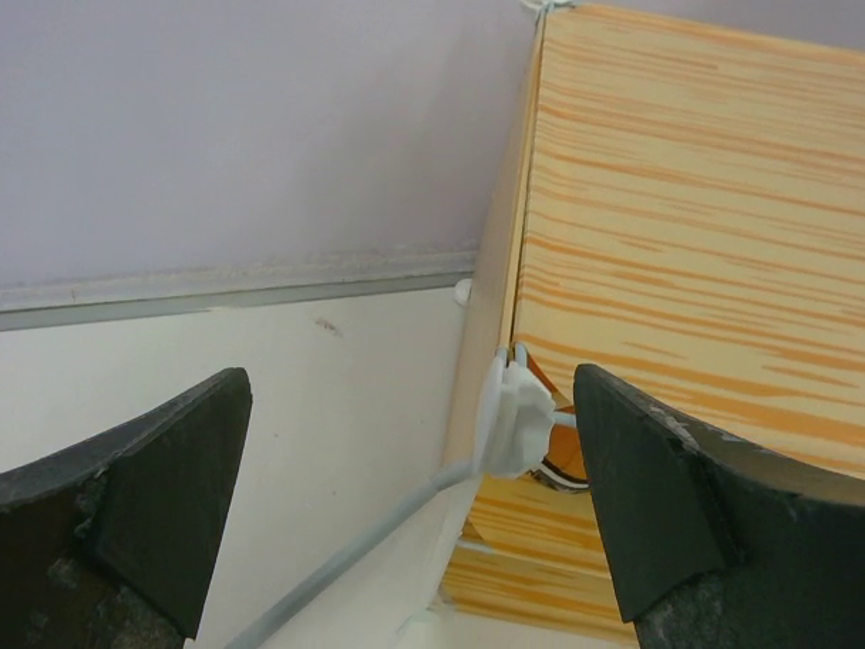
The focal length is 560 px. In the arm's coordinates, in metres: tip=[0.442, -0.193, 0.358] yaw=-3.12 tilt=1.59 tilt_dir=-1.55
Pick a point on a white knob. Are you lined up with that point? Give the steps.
White knob: at (514, 414)
Spot straight below the gripper: (373, 630)
Error right in the picture ≈ 0.030 m
Error up in the picture ≈ -0.005 m (measured in the arm's xy plane; from this camera angle, the point appears above the landing spot)
Picture right, in the arm's axes = (cos(yaw), sin(yaw)) = (cos(-3.12), sin(-3.12)) = (-1.000, -0.022)
Picture up, in the arm's axes = (-sin(yaw), cos(yaw)) = (0.022, -1.000)
Move = error right * picture right + error up * picture up = 0.030 * (-1.000, -0.022) + (-0.005) * (0.022, -1.000) = (-0.030, 0.004) m
New position = tip + move = (0.442, -0.193) + (-0.030, 0.004) = (0.412, -0.189) m
Length of the move = sqrt((-0.030)^2 + 0.004^2) = 0.030 m
Lined up (within 0.02 m)? 0.030 >= 0.02, so no
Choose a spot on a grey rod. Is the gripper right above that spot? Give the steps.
Grey rod: at (339, 557)
Spot straight below the gripper: (373, 630)
Error right in the picture ≈ -0.029 m
Error up in the picture ≈ 0.049 m
Picture right, in the arm's axes = (cos(yaw), sin(yaw)) = (cos(-3.12), sin(-3.12)) = (-1.000, -0.022)
Picture up, in the arm's axes = (-sin(yaw), cos(yaw)) = (0.022, -1.000)
Move = error right * picture right + error up * picture up = -0.029 * (-1.000, -0.022) + 0.049 * (0.022, -1.000) = (0.030, -0.048) m
New position = tip + move = (0.442, -0.193) + (0.030, -0.048) = (0.472, -0.241) m
Length of the move = sqrt(0.030^2 + (-0.048)^2) = 0.057 m
Lined up (within 0.02 m)? 0.057 >= 0.02, so no
